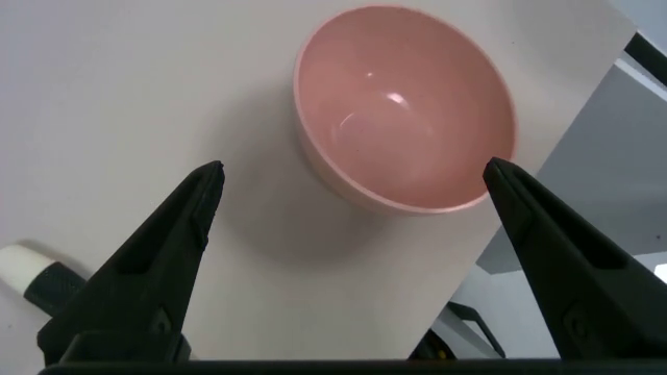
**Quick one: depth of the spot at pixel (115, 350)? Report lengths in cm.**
Around 6.4 centimetres.

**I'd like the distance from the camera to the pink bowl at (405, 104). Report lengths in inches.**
Around 10.8 inches.

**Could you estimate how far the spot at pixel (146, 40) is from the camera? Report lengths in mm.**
Around 272 millimetres.

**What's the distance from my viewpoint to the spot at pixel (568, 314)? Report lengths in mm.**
Around 85 millimetres.

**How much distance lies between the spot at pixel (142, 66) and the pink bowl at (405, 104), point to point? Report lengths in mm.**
Around 209 millimetres.

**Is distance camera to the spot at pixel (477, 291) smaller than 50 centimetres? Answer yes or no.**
No.

